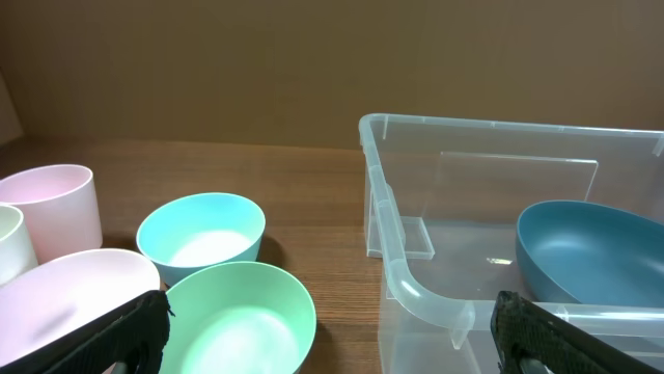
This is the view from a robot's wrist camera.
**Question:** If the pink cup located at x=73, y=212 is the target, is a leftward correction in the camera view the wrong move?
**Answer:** No.

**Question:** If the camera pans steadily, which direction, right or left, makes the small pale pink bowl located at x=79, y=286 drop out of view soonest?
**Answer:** Right.

